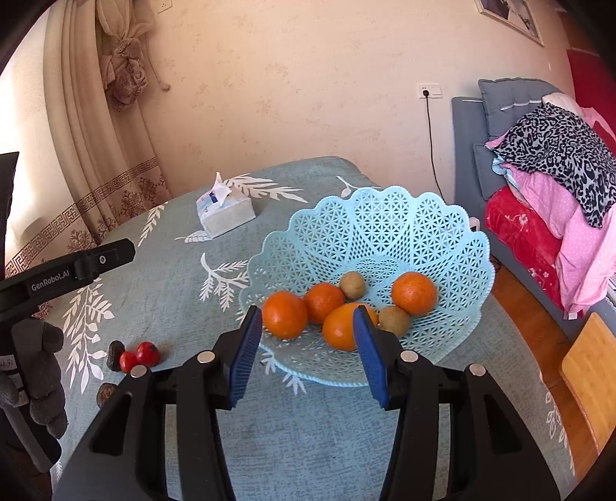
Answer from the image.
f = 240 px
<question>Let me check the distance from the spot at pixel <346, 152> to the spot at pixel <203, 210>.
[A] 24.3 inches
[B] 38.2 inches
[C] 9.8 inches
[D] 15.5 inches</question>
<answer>[B] 38.2 inches</answer>
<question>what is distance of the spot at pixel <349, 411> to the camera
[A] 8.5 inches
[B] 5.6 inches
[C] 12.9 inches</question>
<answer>[B] 5.6 inches</answer>
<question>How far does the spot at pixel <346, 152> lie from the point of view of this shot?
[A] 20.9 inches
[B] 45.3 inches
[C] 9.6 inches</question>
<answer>[B] 45.3 inches</answer>
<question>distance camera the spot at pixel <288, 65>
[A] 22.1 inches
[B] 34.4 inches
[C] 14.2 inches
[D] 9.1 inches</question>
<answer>[B] 34.4 inches</answer>
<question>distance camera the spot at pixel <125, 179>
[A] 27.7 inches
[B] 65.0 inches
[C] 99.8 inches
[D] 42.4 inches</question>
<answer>[A] 27.7 inches</answer>
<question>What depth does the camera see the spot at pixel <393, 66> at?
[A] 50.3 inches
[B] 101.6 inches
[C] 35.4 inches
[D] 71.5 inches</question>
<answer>[C] 35.4 inches</answer>
